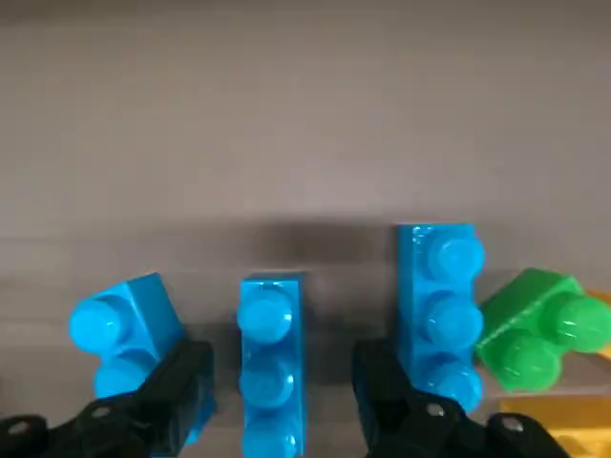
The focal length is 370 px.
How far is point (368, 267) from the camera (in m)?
0.229
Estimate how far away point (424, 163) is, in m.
0.227
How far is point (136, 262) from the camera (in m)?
0.236
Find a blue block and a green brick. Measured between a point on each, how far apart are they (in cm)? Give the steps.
Blue block: pixel (270, 324), depth ≈ 17.7 cm
Green brick: pixel (541, 317), depth ≈ 18.6 cm
Offset in the image plane ≈ 13.7 cm
Depth offset = 18.6 - 17.7 = 0.9 cm
Straight-line distance = √(offset in the image plane² + depth offset²) = √(13.7² + 0.9²) = 13.7 cm
